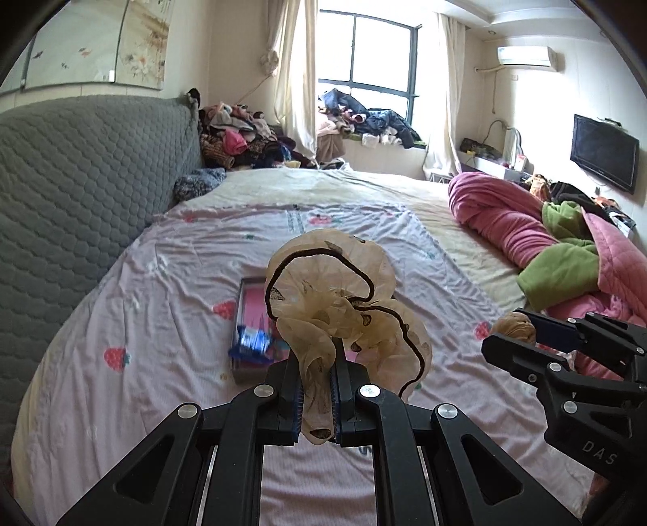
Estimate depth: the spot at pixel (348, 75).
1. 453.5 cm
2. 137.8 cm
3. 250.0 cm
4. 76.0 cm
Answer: 3
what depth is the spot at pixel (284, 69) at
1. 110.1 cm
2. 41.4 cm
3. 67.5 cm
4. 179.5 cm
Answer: 4
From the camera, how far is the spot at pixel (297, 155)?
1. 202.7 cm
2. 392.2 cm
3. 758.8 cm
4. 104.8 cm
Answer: 1
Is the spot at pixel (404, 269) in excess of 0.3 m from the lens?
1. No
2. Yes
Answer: 2
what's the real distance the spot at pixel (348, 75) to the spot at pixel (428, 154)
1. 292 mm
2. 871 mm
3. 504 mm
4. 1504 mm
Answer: 4
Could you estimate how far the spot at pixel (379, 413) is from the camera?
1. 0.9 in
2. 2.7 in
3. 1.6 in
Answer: 2
